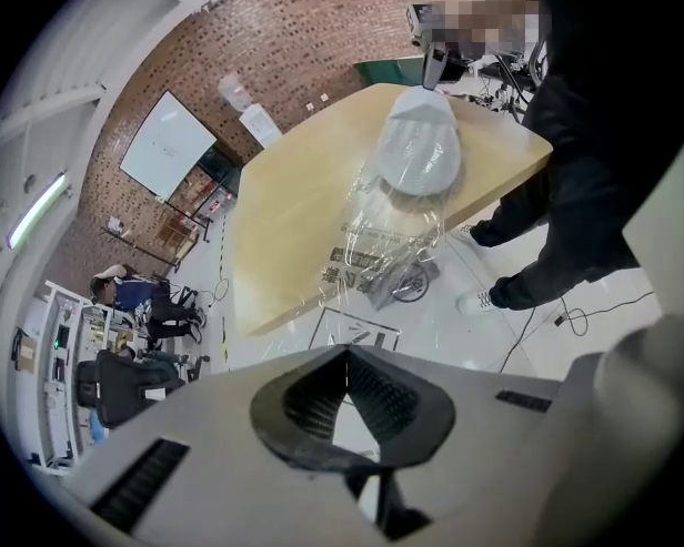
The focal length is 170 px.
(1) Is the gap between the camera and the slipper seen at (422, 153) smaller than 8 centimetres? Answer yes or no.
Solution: No.
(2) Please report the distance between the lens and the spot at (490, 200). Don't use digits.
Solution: Sixteen centimetres.
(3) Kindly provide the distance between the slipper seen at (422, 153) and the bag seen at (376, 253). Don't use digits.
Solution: Sixteen centimetres.
